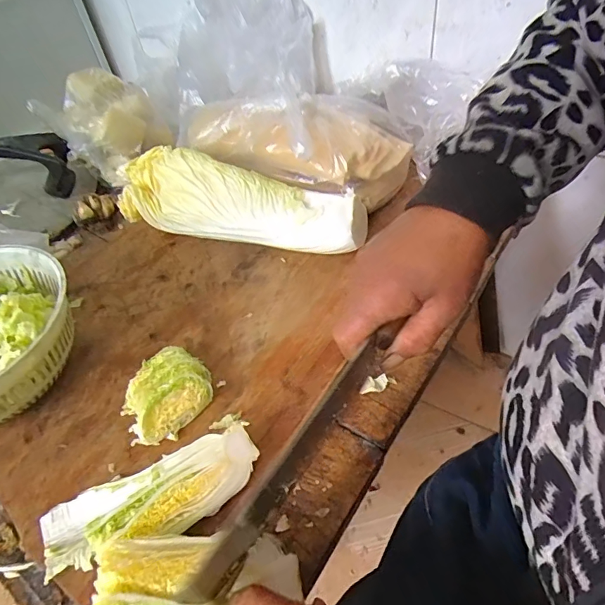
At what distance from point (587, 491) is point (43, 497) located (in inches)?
15.38

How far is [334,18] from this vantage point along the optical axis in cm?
72.5

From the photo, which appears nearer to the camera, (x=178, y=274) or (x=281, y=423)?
(x=281, y=423)

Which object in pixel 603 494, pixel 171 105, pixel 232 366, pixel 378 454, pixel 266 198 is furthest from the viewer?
pixel 171 105

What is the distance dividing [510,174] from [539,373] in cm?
12.2

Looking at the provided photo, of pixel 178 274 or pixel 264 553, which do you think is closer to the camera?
pixel 264 553

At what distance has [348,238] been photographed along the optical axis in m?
0.491

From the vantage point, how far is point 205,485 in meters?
0.333

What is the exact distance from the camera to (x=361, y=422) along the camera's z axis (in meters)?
0.394

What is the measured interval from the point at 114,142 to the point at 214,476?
1.777 feet

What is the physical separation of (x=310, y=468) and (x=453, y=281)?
20.2 centimetres

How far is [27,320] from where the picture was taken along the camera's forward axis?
1.222 ft

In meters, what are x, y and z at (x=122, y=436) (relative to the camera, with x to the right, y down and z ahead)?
(-0.162, 0.120, 0.396)

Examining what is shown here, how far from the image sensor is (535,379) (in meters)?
0.245

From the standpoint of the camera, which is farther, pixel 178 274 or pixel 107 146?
pixel 107 146

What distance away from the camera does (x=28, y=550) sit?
1.141 feet

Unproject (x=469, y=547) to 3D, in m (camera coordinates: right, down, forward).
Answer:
(0.117, 0.171, 0.308)

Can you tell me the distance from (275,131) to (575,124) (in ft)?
1.116

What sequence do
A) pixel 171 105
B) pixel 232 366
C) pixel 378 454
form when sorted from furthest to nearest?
pixel 171 105 > pixel 232 366 > pixel 378 454

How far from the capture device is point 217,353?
1.461ft

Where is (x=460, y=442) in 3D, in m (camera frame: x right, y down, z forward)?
(0.285, 0.254, 0.798)

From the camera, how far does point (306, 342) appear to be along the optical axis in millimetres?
441

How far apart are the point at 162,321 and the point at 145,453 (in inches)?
5.96
